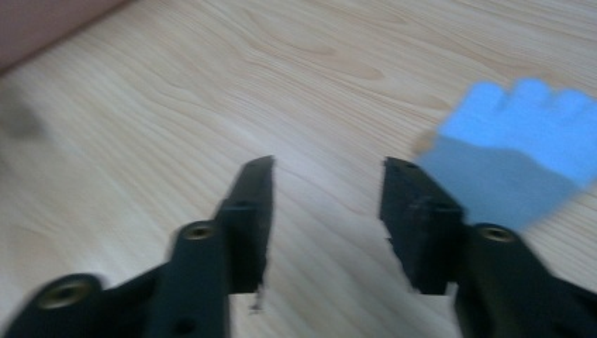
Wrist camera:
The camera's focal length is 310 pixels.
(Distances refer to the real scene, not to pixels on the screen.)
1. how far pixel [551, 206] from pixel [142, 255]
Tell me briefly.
That's roughly 204 mm.
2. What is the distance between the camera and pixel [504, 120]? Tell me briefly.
It's roughly 176 mm from the lens.
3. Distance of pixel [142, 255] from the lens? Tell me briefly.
160 mm, roughly.
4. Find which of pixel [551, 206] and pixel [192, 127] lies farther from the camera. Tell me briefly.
Pixel [192, 127] sits farther back.
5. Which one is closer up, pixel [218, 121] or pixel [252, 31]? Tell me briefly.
Should be pixel [218, 121].
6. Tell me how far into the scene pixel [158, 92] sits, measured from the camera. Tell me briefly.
I'd estimate 222 mm.
